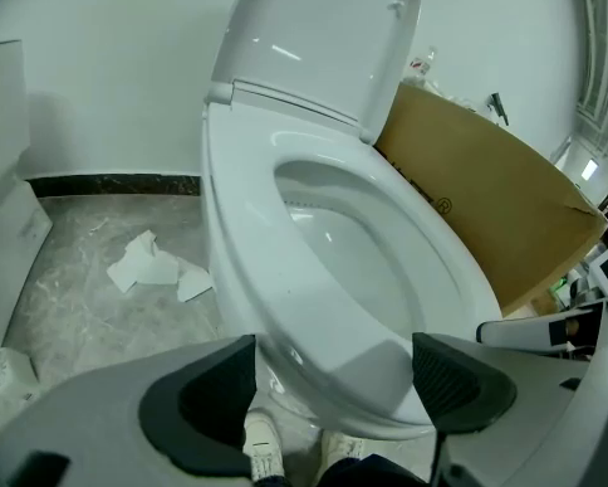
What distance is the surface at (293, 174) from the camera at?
About 32.3 centimetres.
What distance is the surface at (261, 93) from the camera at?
About 28.8 centimetres.
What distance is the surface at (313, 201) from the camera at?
About 41.4 centimetres.
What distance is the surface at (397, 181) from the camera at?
About 33.2 centimetres.
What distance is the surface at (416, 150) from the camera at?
About 35.2 centimetres.
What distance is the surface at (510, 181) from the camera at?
About 19.3 centimetres.
